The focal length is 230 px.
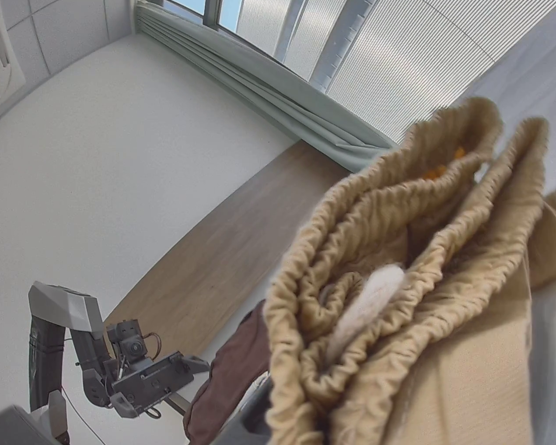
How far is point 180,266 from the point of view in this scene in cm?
95.7

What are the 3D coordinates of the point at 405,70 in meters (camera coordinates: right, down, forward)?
(0.537, -0.698, 0.796)

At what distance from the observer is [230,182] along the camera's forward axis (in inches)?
47.78

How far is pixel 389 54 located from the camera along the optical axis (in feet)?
2.619

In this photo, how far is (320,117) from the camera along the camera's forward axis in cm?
115.2

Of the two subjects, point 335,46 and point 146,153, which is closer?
point 335,46

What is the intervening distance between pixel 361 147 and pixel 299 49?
0.650 m

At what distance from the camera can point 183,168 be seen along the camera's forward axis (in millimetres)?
1199

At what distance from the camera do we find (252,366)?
366mm

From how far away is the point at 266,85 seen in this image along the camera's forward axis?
1.222 m

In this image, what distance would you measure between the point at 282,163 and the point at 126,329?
43.44 inches

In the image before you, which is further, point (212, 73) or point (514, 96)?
point (212, 73)

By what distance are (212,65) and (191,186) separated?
89.9 centimetres

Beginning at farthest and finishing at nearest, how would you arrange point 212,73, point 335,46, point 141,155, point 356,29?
point 212,73 > point 141,155 > point 335,46 > point 356,29

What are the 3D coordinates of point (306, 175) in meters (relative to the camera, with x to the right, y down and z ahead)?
(0.155, -0.264, 1.257)

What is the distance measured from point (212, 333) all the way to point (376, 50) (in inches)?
55.68

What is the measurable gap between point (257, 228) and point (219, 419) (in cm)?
82.8

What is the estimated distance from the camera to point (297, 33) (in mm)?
1008

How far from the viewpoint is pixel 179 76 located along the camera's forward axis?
1494mm

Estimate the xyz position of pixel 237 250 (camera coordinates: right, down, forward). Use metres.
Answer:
(-0.184, 0.122, 1.024)

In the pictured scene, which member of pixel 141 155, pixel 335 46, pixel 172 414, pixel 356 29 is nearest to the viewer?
pixel 172 414

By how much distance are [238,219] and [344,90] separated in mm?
858

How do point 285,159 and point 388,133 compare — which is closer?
point 388,133
